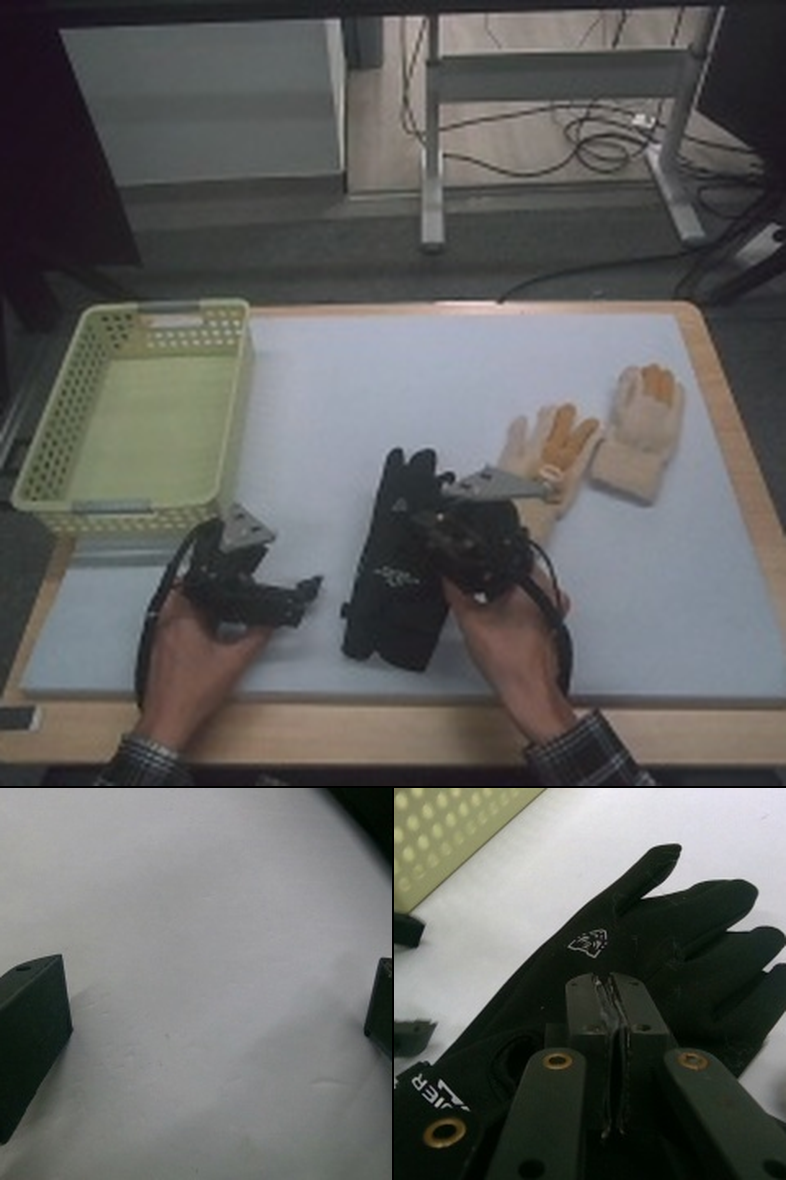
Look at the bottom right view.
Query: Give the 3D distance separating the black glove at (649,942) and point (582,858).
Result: 14.1 centimetres
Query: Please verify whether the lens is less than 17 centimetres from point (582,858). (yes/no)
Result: no
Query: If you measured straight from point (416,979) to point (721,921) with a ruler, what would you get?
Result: 18.9 centimetres
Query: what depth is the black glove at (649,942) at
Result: 16.6 centimetres
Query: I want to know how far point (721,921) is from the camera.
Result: 18.1 centimetres
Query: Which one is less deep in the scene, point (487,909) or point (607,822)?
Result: point (487,909)
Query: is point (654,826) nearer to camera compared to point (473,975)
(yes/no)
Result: no
